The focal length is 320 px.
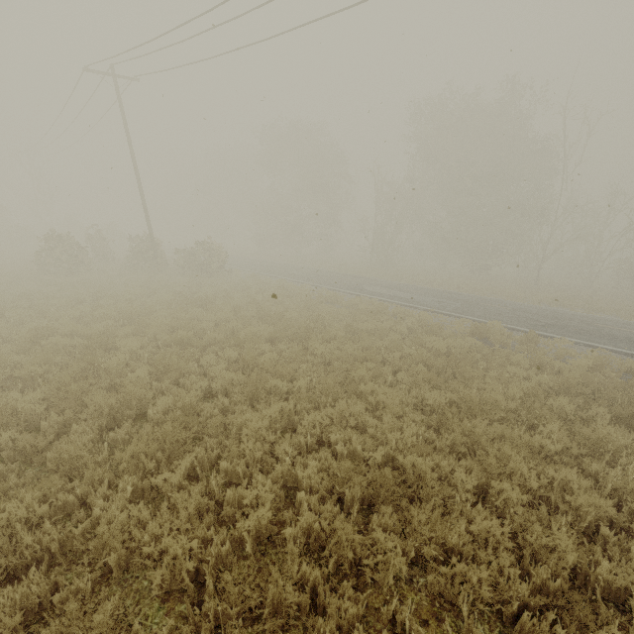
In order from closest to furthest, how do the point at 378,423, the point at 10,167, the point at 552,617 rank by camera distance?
the point at 552,617, the point at 378,423, the point at 10,167

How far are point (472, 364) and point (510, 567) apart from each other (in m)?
6.20

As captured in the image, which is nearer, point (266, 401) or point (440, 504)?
point (440, 504)

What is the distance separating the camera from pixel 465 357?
9922mm

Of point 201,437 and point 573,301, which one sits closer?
point 201,437

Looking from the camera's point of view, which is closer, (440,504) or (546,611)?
(546,611)

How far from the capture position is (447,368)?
8.80 metres

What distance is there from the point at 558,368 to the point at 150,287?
18.5 m

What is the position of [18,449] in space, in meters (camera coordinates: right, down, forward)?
(-4.89, 2.16, 5.19)

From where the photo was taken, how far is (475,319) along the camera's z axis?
1498cm

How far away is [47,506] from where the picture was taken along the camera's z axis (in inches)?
150

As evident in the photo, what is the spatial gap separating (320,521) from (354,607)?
117 centimetres

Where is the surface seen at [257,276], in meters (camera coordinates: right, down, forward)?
(-4.30, -2.88, 22.77)

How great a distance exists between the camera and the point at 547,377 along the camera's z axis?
332 inches

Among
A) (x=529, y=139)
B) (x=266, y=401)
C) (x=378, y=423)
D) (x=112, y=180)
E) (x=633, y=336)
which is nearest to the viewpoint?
(x=378, y=423)

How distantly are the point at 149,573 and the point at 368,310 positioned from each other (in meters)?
13.3

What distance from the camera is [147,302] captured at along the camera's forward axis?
47.4 feet

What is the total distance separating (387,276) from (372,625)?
27.0m

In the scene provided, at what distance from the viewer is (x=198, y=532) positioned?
3.75 m

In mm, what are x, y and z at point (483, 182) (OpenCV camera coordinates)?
(14785, -11889, 28078)
